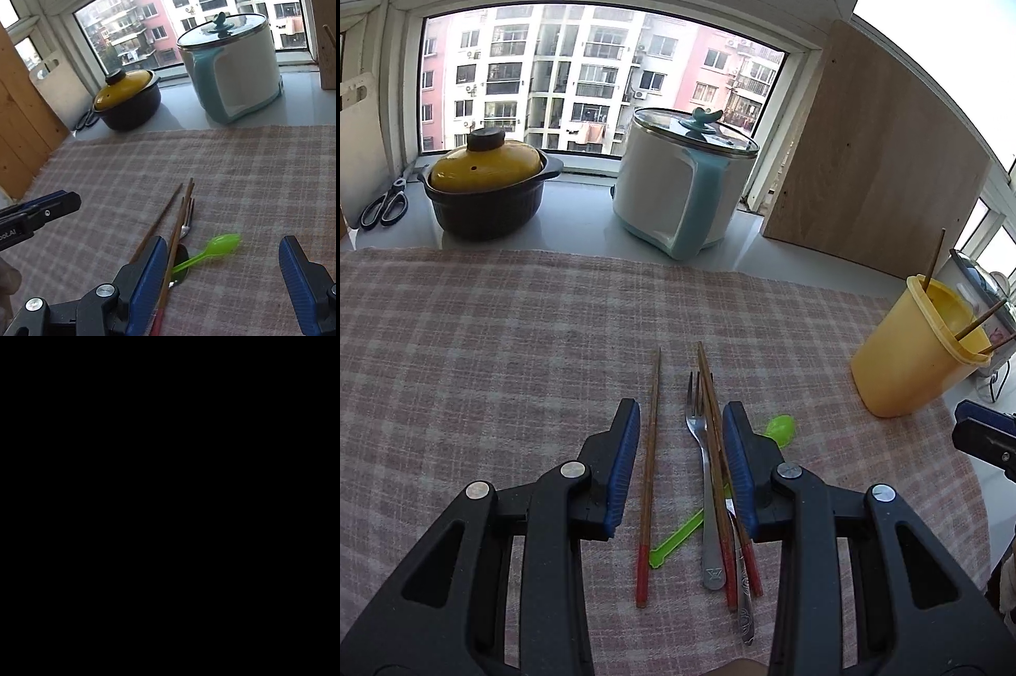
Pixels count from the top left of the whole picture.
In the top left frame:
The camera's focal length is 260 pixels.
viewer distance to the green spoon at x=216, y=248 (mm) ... 265
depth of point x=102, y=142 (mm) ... 588
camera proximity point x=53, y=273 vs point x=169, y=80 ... point x=53, y=273
